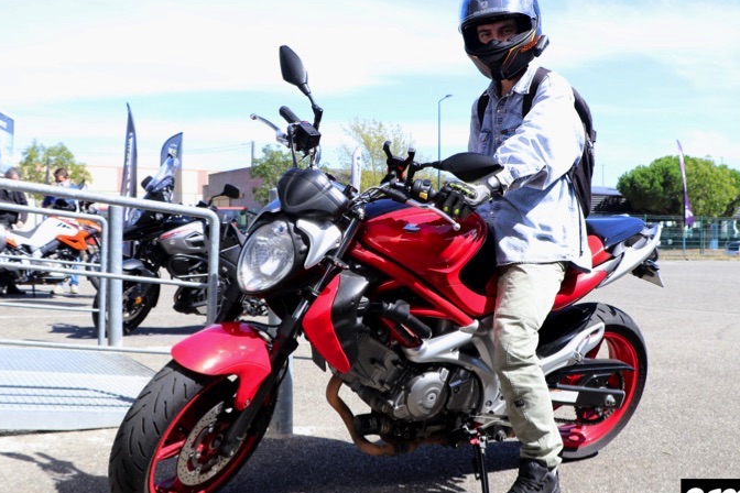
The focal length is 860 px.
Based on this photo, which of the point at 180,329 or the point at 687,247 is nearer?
the point at 180,329

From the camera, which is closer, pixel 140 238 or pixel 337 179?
pixel 337 179

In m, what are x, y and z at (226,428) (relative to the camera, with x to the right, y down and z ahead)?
(-0.56, 0.71, 3.35)

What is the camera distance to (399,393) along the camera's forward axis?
3.45 meters

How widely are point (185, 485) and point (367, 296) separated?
1010 mm

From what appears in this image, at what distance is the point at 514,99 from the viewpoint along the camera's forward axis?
381cm

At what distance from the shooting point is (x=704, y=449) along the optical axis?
4.34 meters

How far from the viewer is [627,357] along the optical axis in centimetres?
440

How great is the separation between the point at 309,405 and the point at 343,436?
0.78 m

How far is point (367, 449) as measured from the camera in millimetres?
3526

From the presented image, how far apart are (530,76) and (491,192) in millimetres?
723

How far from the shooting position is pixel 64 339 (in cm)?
816

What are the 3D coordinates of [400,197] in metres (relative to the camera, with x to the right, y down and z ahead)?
(0.11, -0.19, 3.23)

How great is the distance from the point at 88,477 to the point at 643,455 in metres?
2.66

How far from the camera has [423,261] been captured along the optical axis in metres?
3.45

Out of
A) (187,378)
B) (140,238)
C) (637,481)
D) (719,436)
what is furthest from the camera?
(140,238)

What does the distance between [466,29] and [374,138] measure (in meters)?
37.0

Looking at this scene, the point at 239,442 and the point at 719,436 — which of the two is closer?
the point at 239,442

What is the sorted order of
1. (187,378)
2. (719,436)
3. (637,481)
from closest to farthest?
(187,378) → (637,481) → (719,436)

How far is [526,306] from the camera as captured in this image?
136 inches

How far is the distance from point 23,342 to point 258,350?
244cm

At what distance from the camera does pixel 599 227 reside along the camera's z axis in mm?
4224

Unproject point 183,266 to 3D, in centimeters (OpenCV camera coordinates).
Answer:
(-181, 20, 839)
